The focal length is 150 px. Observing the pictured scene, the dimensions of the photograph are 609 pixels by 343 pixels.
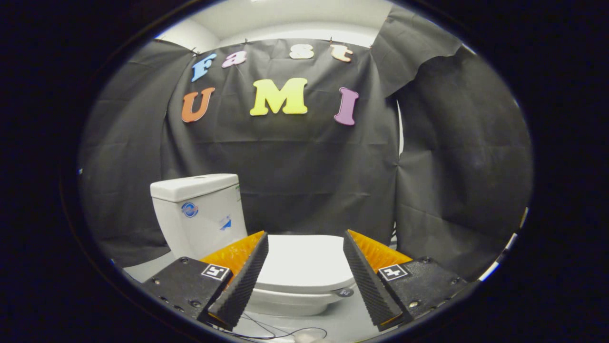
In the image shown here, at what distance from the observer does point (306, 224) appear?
1122 millimetres

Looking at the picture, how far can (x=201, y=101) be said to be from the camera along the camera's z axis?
3.015 ft

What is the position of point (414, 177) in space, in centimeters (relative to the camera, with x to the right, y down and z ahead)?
(65.4, 2.7, 78.8)

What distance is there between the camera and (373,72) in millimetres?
870

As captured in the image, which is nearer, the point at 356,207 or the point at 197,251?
the point at 197,251

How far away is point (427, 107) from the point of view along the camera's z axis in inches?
21.61

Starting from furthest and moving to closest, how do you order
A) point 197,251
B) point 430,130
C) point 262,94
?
point 262,94 > point 430,130 > point 197,251

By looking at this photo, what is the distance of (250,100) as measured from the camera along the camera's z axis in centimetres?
94.9

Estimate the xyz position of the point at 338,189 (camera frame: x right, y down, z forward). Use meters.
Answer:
(0.217, 0.133, 1.087)

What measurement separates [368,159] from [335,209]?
48.5cm

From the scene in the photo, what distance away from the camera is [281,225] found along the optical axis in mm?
1119

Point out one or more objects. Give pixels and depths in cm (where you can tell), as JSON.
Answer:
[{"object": "thin dark cable", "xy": [275, 337]}, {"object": "tank", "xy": [200, 214], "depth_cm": 33.4}, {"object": "bowl", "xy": [290, 301]}, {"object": "pale floor", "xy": [342, 319]}, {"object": "small dark tag", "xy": [343, 292]}]

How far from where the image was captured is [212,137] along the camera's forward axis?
0.991 m

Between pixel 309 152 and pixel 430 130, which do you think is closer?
pixel 430 130

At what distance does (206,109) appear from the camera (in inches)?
36.97

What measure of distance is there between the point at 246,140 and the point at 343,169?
28.81 inches

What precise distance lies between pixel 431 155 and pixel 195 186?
3.375 ft

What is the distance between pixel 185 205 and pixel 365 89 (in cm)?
127.8
